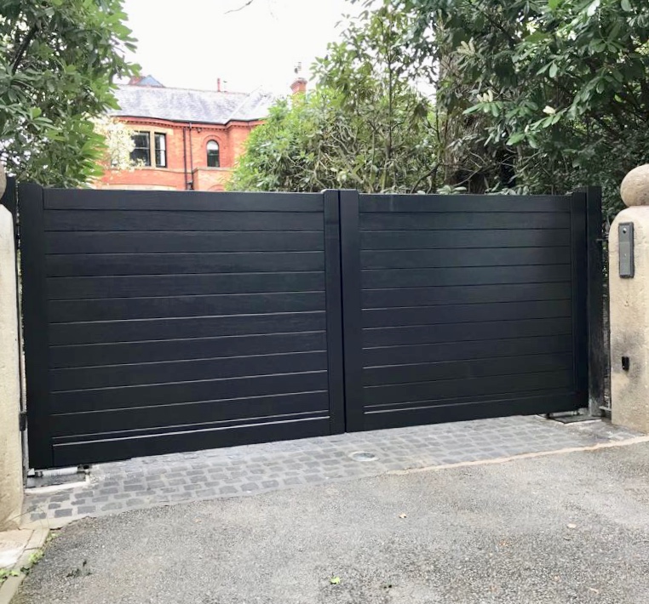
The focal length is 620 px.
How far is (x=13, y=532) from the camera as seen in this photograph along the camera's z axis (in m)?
3.72

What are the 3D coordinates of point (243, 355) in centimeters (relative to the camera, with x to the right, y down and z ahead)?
(-69, 45, 526)

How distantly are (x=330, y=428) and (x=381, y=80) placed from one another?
6.46 meters

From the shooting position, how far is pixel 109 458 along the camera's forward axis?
488 cm

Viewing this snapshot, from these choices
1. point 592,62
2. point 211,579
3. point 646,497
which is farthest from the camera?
point 592,62

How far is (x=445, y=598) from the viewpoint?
2.97m

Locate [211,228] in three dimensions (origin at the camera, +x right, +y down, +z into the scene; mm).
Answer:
(-932, -608, 5141)

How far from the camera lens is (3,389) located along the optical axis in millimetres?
3879

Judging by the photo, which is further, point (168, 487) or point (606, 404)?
point (606, 404)

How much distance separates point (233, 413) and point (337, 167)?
6.89m

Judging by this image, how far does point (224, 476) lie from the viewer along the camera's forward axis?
15.3 ft

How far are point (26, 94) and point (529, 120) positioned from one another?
203 inches

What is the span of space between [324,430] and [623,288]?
3034mm

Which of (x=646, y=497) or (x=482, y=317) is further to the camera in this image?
(x=482, y=317)

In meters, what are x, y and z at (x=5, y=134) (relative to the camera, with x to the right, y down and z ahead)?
(-2.90, -1.52, 5.66)

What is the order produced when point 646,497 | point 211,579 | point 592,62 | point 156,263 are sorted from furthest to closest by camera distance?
point 592,62
point 156,263
point 646,497
point 211,579

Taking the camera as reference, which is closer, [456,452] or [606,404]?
[456,452]

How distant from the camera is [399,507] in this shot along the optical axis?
13.2ft

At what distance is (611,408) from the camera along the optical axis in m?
5.97

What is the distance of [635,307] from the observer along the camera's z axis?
5.62 meters

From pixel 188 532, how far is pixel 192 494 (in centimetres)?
63

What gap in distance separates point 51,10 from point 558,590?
6143 millimetres

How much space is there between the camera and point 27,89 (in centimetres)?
644
